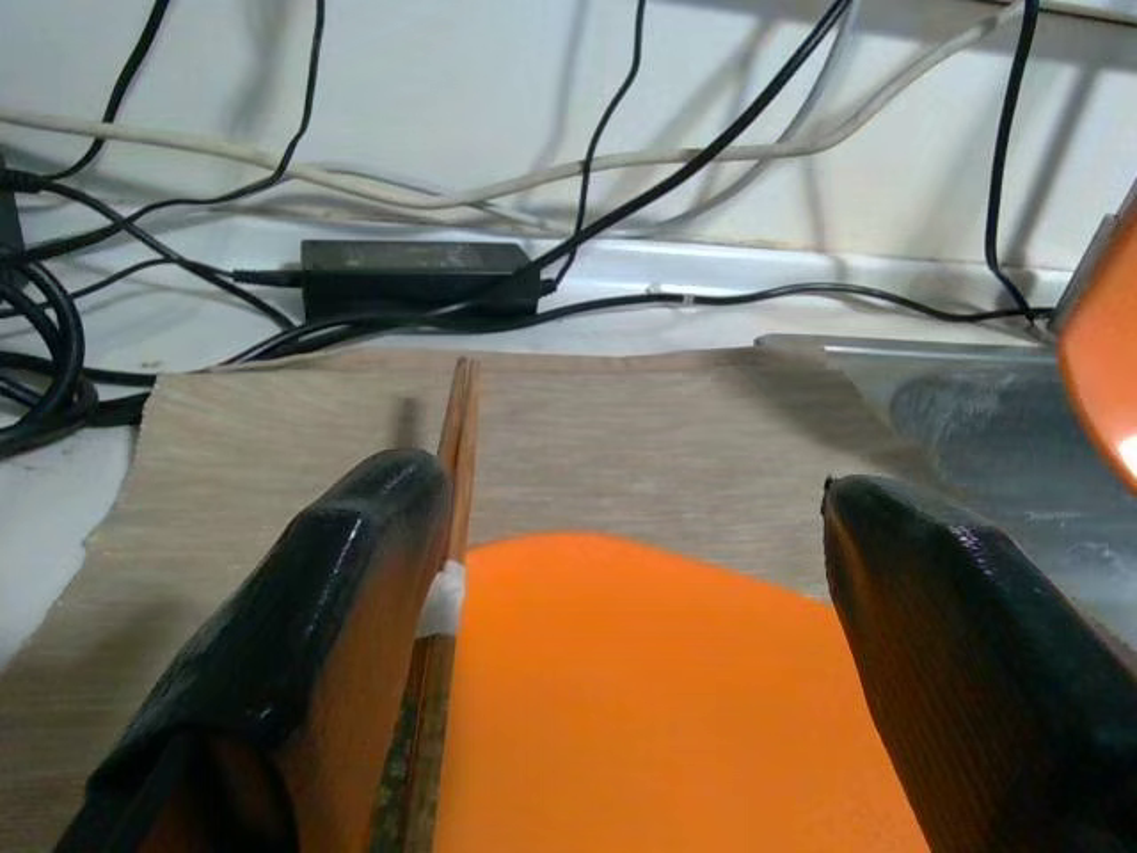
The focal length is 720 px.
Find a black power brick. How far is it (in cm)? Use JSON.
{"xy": [400, 276], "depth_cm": 40.5}
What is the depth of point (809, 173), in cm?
49.3
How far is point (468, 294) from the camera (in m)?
0.418
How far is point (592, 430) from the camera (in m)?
0.331
